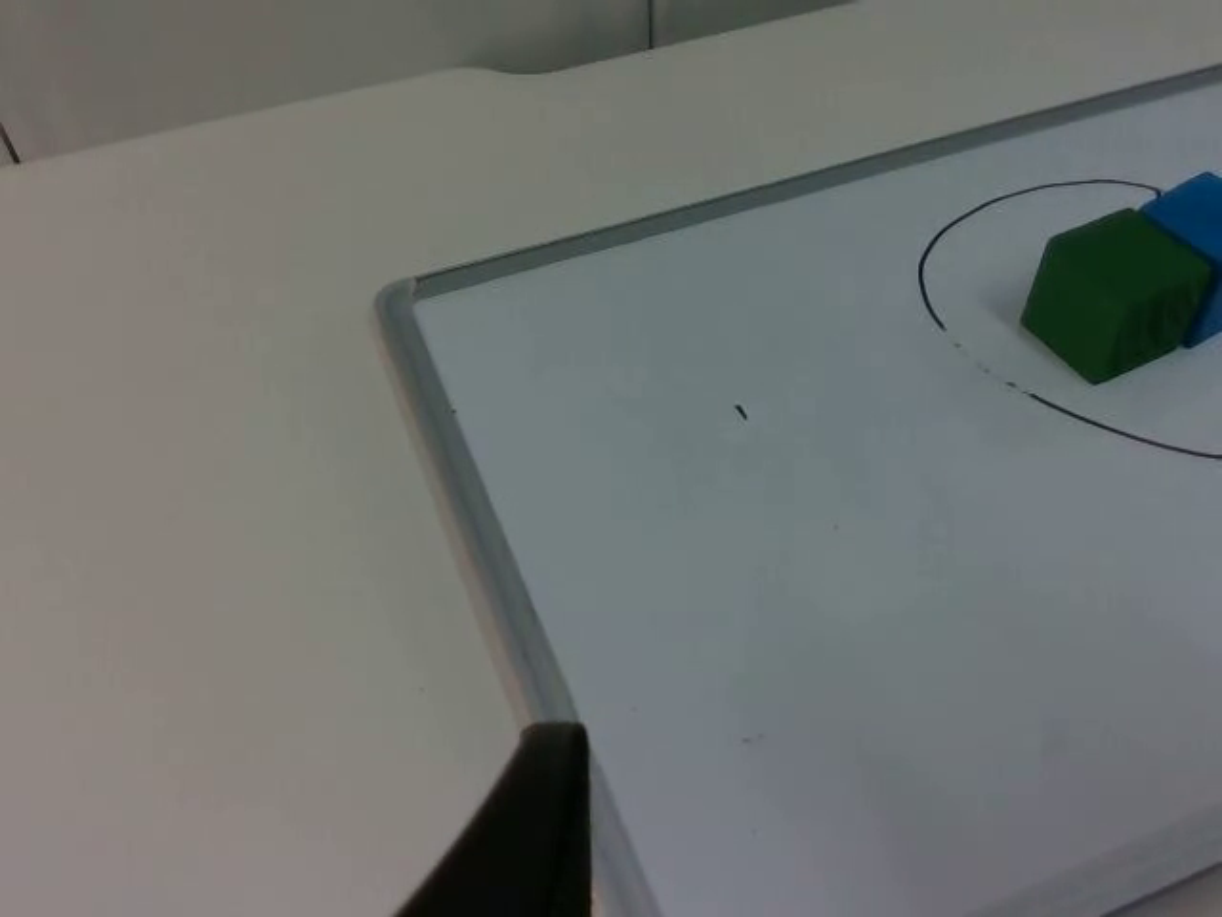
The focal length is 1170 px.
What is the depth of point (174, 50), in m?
0.685
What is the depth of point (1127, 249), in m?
0.520
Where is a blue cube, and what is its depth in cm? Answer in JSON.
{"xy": [1186, 211], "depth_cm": 53.5}
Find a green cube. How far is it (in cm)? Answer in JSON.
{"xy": [1117, 291], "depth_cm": 50.4}
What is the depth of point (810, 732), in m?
0.419
